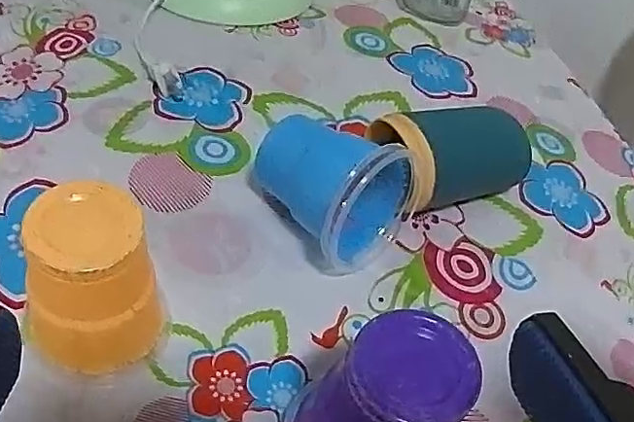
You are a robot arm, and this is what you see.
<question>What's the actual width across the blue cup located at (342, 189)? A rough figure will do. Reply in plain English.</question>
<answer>roughly 6 centimetres</answer>
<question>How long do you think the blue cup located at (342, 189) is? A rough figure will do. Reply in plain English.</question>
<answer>That's around 10 centimetres.</answer>
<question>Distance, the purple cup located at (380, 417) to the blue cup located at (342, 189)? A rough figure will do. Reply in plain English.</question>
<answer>Roughly 13 centimetres in a straight line.</answer>
